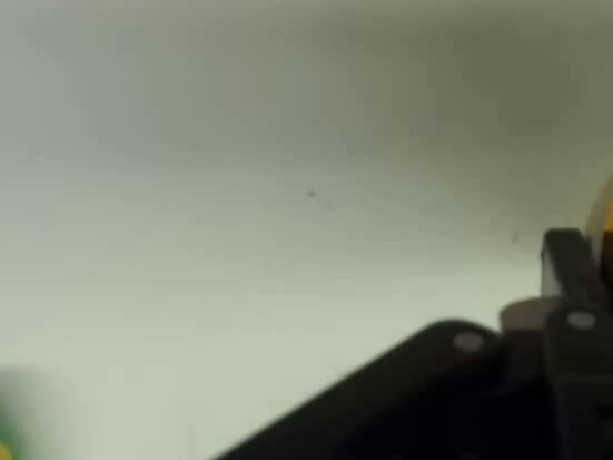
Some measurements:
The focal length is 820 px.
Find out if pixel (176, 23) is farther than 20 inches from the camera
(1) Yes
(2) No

2

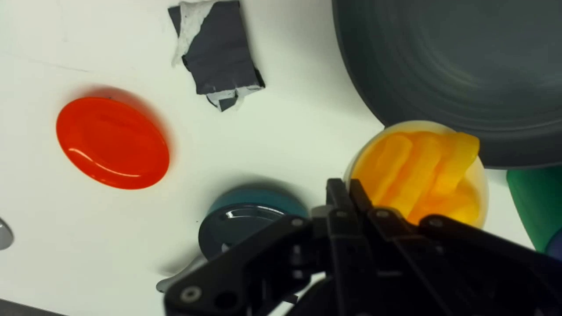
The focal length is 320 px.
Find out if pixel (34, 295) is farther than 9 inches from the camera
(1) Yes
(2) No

1

